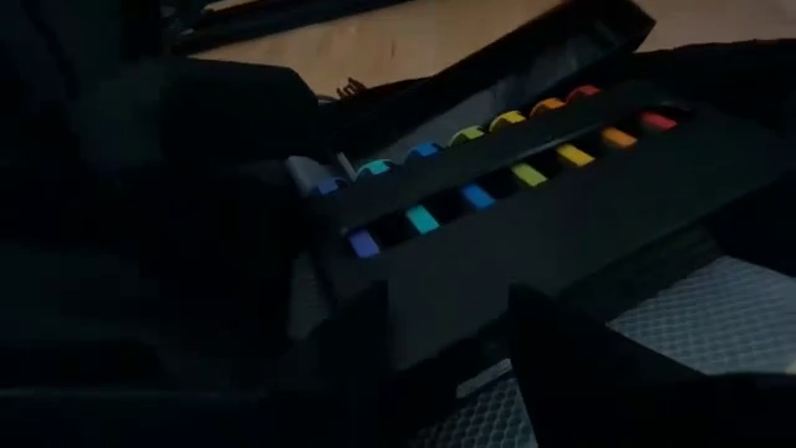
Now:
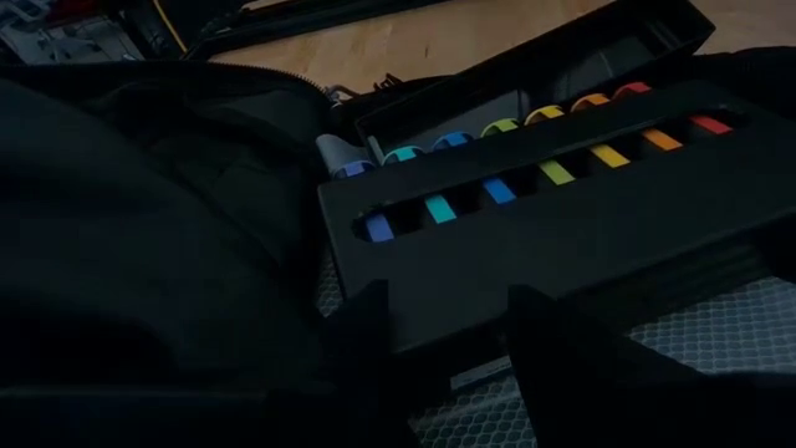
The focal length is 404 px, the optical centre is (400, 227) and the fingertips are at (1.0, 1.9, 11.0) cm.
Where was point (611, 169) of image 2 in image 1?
[578, 168]
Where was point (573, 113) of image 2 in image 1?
[533, 118]
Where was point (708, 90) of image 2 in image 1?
[650, 88]
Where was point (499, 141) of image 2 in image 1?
[469, 147]
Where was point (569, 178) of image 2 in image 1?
[541, 179]
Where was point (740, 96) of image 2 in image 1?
[678, 94]
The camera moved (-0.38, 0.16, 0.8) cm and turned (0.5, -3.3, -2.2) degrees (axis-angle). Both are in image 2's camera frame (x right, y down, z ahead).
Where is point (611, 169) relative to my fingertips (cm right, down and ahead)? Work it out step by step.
Match in image 1: (578, 168)
Lens distortion: too large to triangulate
Depth: about 14.2 cm
Right of the camera = (x - centre x) * depth / focal length = (611 - 400) * 14.2 / 404 = 7.4 cm
Down from the camera = (y - centre y) * depth / focal length = (169 - 227) * 14.2 / 404 = -2.0 cm
Offset = (right, down, depth) - fingertips = (7.4, -2.0, 14.2) - (1.0, 1.9, 11.0) = (6.4, -3.9, 3.2) cm
Is that point where the fingertips would close? no
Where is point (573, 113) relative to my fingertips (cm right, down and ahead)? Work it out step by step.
Match in image 1: (533, 118)
Lens distortion: small, but the point shifts too little to triangulate reliably
Depth: about 16.7 cm
Right of the camera = (x - centre x) * depth / focal length = (573 - 400) * 16.7 / 404 = 7.2 cm
Down from the camera = (y - centre y) * depth / focal length = (113 - 227) * 16.7 / 404 = -4.7 cm
Offset = (right, down, depth) - fingertips = (7.2, -4.7, 16.7) - (1.0, 1.9, 11.0) = (6.2, -6.6, 5.7) cm
Is that point where the fingertips would close? no
